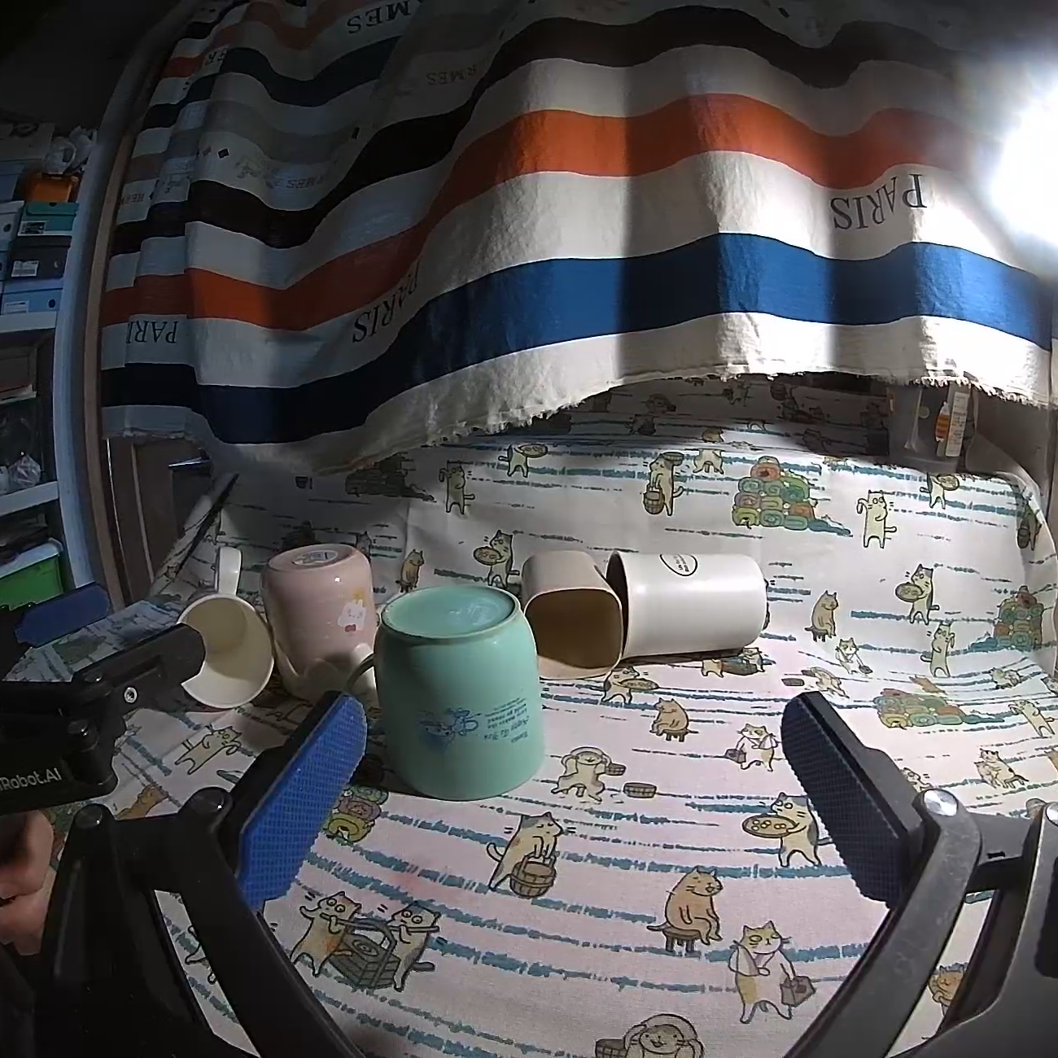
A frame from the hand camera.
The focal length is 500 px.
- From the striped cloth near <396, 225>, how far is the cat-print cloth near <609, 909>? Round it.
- 55 cm
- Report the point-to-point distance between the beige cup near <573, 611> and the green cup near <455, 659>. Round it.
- 18 cm
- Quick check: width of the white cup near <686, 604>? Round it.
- 7 cm
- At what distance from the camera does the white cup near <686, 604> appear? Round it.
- 34 cm
